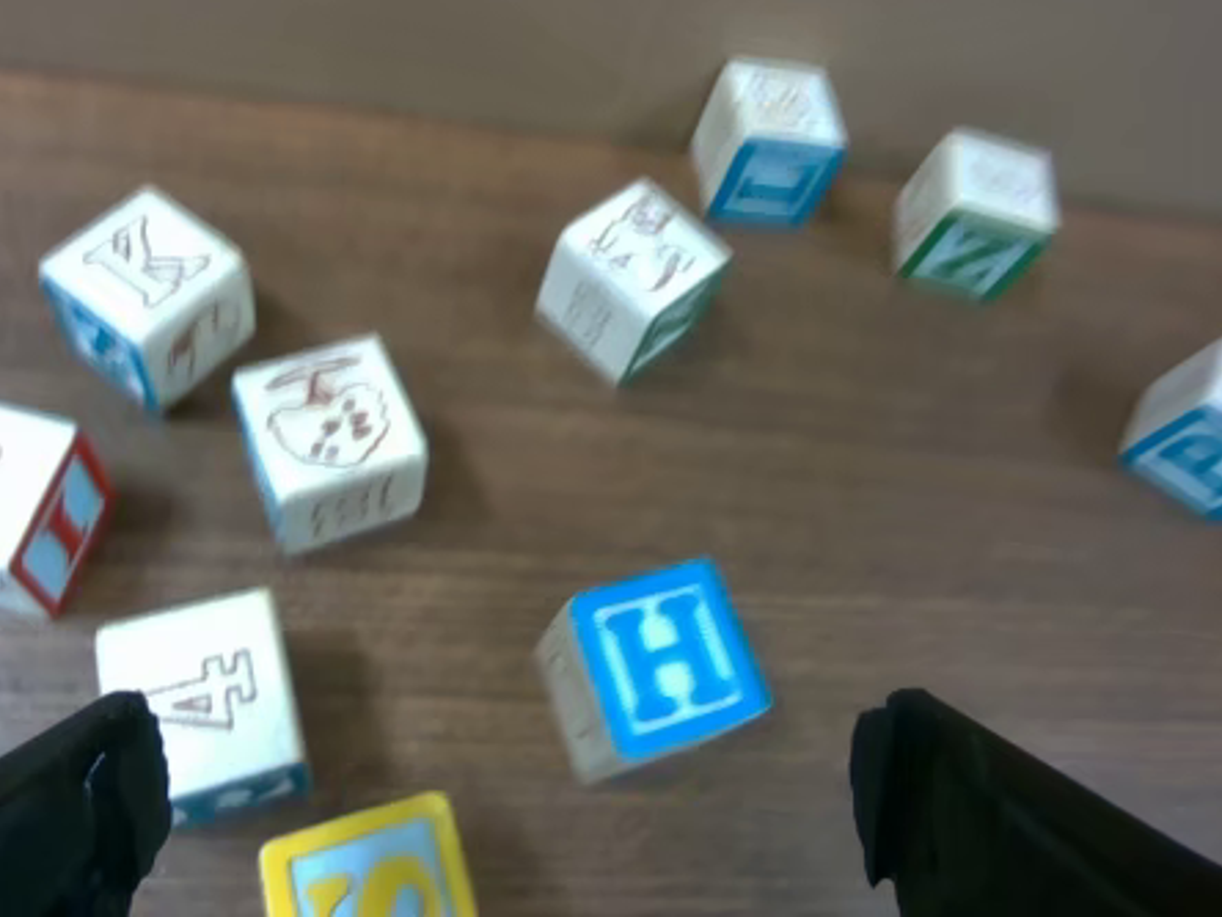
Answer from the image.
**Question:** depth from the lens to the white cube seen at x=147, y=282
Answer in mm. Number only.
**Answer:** 182

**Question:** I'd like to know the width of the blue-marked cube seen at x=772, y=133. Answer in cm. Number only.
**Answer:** 4.3

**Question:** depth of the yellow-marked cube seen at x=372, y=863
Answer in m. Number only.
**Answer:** 0.136

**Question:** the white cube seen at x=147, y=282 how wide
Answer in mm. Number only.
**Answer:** 42

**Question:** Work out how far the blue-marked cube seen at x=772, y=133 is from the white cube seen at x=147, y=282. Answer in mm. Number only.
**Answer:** 160

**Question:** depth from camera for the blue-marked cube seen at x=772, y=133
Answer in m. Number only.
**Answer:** 0.236

